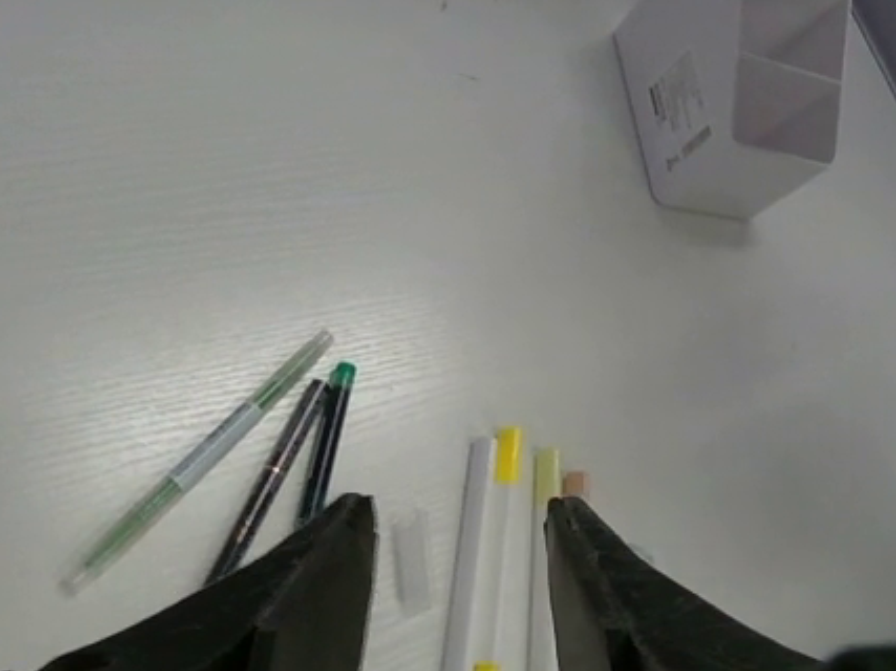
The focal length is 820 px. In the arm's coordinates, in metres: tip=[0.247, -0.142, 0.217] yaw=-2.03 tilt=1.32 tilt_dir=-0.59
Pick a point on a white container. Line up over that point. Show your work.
White container: pixel (729, 51)
Spot straight below the gripper: (227, 648)
Offset right in the image ~ 0.222 m
Offset up in the image ~ 0.333 m
Image right, in the arm's axes = (cos(yaw), sin(yaw)) = (cos(-2.03), sin(-2.03)) = (-0.443, -0.896)
Image up, in the arm's axes = (-sin(yaw), cos(yaw)) = (0.896, -0.443)
Move = offset right * image right + offset up * image up = 0.222 * (-0.443, -0.896) + 0.333 * (0.896, -0.443) = (0.200, -0.346) m
New position = tip + move = (0.247, -0.142) + (0.200, -0.346) = (0.447, -0.488) m
Length of the move = sqrt(0.200**2 + (-0.346)**2) = 0.400 m
Lined up already (within 0.02 m)? 0.400 >= 0.02, so no
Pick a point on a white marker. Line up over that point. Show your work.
White marker: pixel (460, 648)
Spot straight below the gripper: (227, 648)
Offset right in the image ~ 0.100 m
Offset up in the image ~ 0.006 m
Image right, in the arm's axes = (cos(yaw), sin(yaw)) = (cos(-2.03), sin(-2.03)) = (-0.443, -0.896)
Image up, in the arm's axes = (-sin(yaw), cos(yaw)) = (0.896, -0.443)
Move = offset right * image right + offset up * image up = 0.100 * (-0.443, -0.896) + 0.006 * (0.896, -0.443) = (-0.039, -0.092) m
New position = tip + move = (0.247, -0.142) + (-0.039, -0.092) = (0.208, -0.234) m
Length of the move = sqrt((-0.039)**2 + (-0.092)**2) = 0.100 m
Lined up already (within 0.02 m)? 0.100 >= 0.02, so no
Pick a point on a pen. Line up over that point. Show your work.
Pen: pixel (254, 407)
Spot straight below the gripper: (227, 648)
Offset right in the image ~ -0.001 m
Offset up in the image ~ 0.100 m
Image right, in the arm's axes = (cos(yaw), sin(yaw)) = (cos(-2.03), sin(-2.03)) = (-0.443, -0.896)
Image up, in the arm's axes = (-sin(yaw), cos(yaw)) = (0.896, -0.443)
Move = offset right * image right + offset up * image up = -0.001 * (-0.443, -0.896) + 0.100 * (0.896, -0.443) = (0.090, -0.043) m
New position = tip + move = (0.247, -0.142) + (0.090, -0.043) = (0.337, -0.185) m
Length of the move = sqrt(0.090**2 + (-0.043)**2) = 0.100 m
Lined up already (within 0.02 m)? 0.100 >= 0.02, so no
